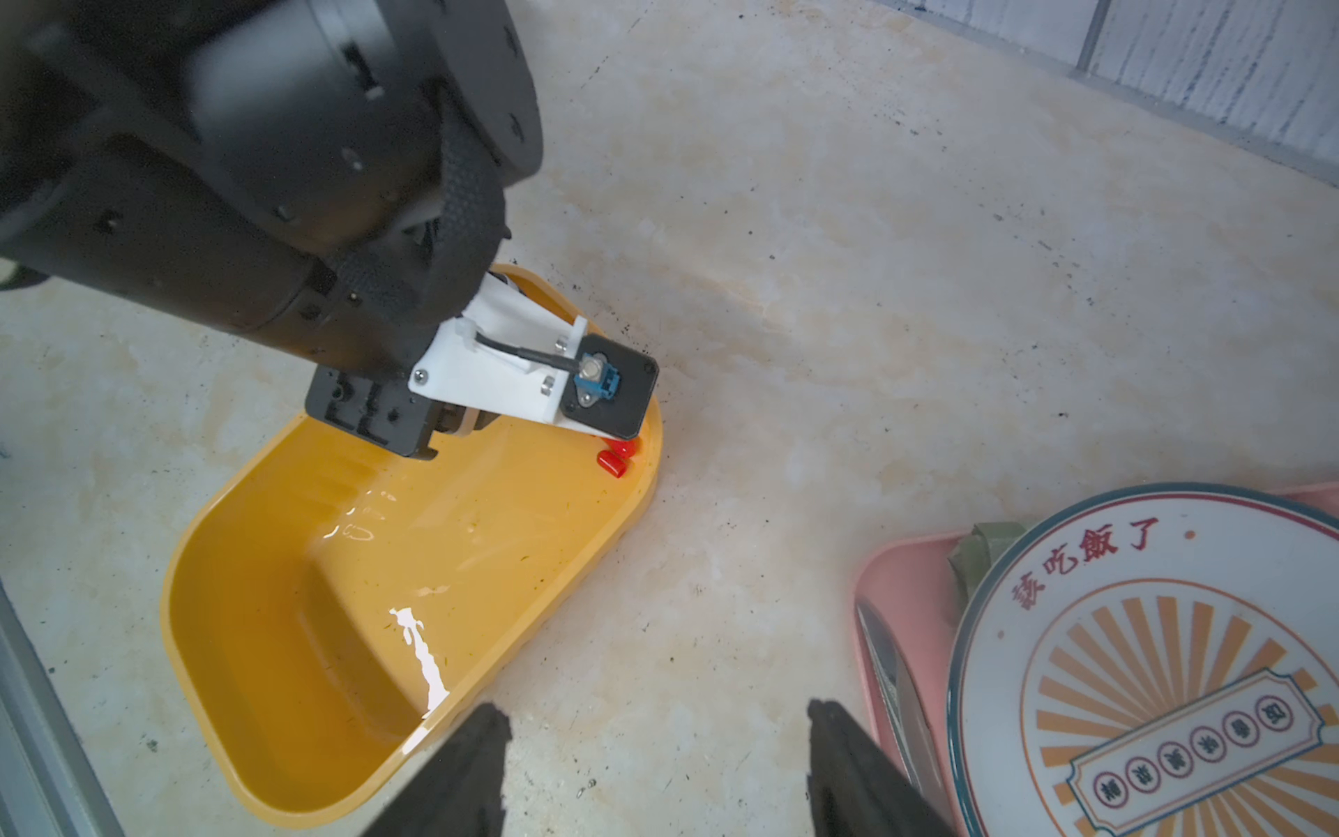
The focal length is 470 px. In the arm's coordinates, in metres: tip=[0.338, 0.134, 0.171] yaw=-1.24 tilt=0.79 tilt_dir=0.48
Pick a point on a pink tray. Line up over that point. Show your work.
Pink tray: pixel (904, 582)
Spot straight below the gripper: (705, 647)
Offset right in the picture ≈ 0.101 m
Offset up in the picture ≈ 0.031 m
Picture right, in the arm's axes = (cos(yaw), sin(yaw)) = (cos(-1.24), sin(-1.24)) = (0.325, -0.946)
Picture up, in the arm's axes = (-sin(yaw), cos(yaw)) = (0.946, 0.325)
Move = offset right × picture right + offset up × picture up = 0.101 × (0.325, -0.946) + 0.031 × (0.946, 0.325) = (0.062, -0.085) m
Target = tip + move = (0.338, 0.134) + (0.062, -0.085) = (0.400, 0.049) m
Length of the move = √(0.062² + (-0.085)²) = 0.105 m
Already lined up (within 0.02 m)? 0.105 ≥ 0.02, so no
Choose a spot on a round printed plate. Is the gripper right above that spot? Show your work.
Round printed plate: pixel (1146, 687)
Spot straight below the gripper: (705, 647)
Offset right in the picture ≈ 0.190 m
Offset up in the picture ≈ -0.009 m
Picture right, in the arm's axes = (cos(yaw), sin(yaw)) = (cos(-1.24), sin(-1.24)) = (0.325, -0.946)
Picture up, in the arm's axes = (-sin(yaw), cos(yaw)) = (0.946, 0.325)
Move = offset right × picture right + offset up × picture up = 0.190 × (0.325, -0.946) + (-0.009) × (0.946, 0.325) = (0.053, -0.183) m
Target = tip + move = (0.338, 0.134) + (0.053, -0.183) = (0.391, -0.049) m
Length of the move = √(0.053² + (-0.183)²) = 0.191 m
Lined up (within 0.02 m)? 0.191 ≥ 0.02, so no
